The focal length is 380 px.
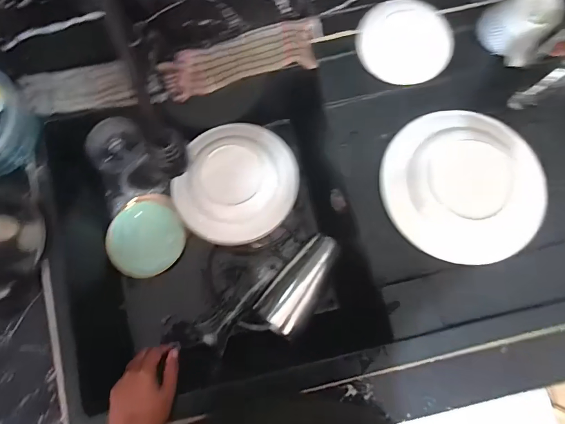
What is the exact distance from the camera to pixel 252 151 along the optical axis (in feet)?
2.25

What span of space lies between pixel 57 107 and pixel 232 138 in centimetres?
29.5

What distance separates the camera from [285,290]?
0.63m

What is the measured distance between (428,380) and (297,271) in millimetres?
227

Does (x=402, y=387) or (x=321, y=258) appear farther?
(x=321, y=258)

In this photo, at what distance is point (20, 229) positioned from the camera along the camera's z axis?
0.53 m

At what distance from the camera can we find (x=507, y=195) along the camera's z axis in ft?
1.88

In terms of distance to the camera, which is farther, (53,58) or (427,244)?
(53,58)

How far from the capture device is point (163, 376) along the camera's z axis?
524 millimetres

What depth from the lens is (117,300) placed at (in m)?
0.69

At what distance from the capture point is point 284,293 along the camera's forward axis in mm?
622

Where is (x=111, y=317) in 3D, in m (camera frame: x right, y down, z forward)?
(-0.303, 0.185, 0.661)

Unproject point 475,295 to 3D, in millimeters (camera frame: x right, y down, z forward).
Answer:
(268, 115, 591)

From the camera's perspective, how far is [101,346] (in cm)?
62.2

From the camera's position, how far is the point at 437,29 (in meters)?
0.61

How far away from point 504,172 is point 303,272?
0.32 m

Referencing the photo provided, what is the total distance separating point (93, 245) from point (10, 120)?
26.6 cm

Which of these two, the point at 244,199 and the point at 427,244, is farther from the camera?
the point at 244,199

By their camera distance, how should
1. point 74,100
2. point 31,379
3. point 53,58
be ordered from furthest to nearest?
point 53,58 → point 74,100 → point 31,379

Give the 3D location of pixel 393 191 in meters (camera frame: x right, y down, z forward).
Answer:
(0.159, -0.033, 0.585)

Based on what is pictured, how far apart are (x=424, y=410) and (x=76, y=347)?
0.50 metres

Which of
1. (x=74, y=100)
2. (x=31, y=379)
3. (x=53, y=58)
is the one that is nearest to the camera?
(x=31, y=379)
